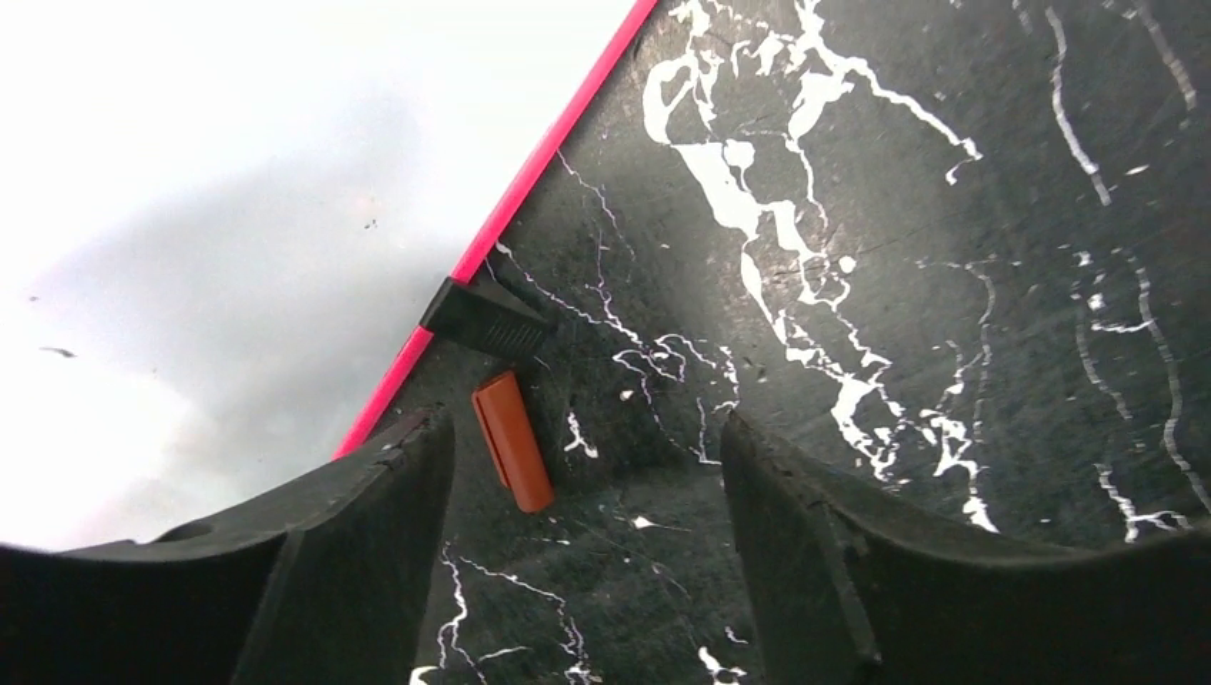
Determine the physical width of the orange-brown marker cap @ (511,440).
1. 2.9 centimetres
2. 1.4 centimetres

2.

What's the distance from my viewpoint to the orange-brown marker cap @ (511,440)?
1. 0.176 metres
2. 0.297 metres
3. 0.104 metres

1.

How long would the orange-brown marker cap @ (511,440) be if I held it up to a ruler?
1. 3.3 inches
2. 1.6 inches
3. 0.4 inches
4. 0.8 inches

2.

